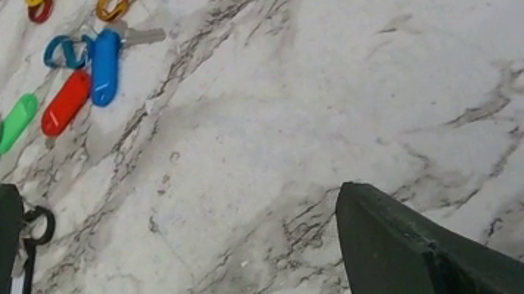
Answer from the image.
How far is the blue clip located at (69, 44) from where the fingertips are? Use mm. about 246mm
